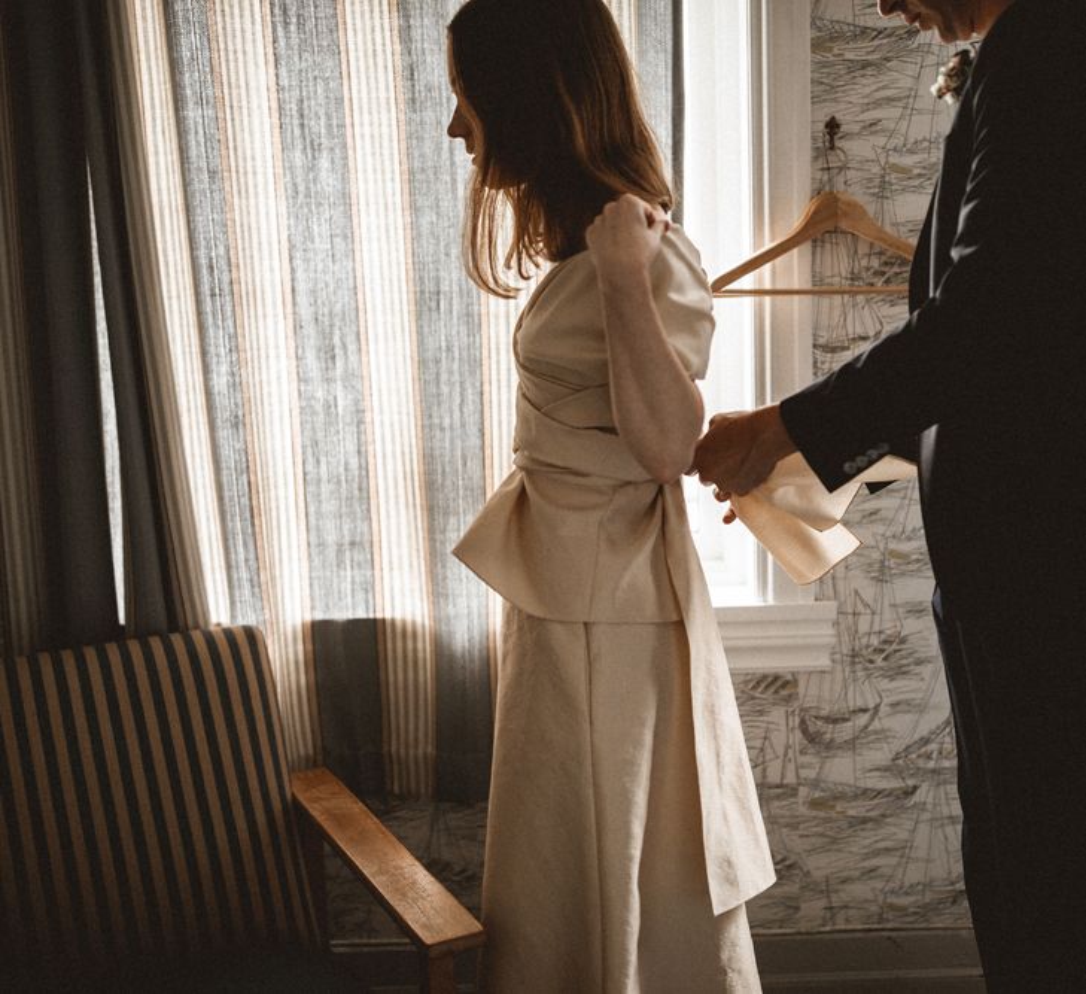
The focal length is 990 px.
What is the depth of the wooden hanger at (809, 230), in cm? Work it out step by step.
Opposite edges: (710, 288), (905, 286)
True size: about 33.0 cm
Apparent size = sqrt((905 - 710)^2 + (288 - 286)^2) = 195 px
Depth = focal length * true size / apparent size = 990 * 33.0 / 195 = 167.5 cm
